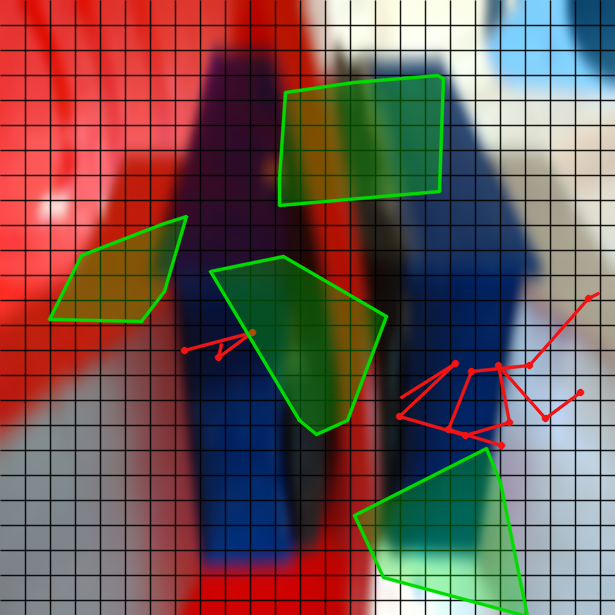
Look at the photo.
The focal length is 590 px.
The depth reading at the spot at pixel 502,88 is 36.5 cm.
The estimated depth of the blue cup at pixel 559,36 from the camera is 27.5 cm.
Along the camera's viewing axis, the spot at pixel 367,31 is 34.6 cm out.
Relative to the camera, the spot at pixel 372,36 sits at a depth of 34.7 cm.
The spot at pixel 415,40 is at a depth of 35.0 cm.
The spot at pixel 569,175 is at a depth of 39.5 cm.
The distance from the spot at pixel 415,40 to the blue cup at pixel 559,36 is 9.5 cm.
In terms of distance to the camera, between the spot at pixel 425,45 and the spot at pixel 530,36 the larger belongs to the spot at pixel 425,45.
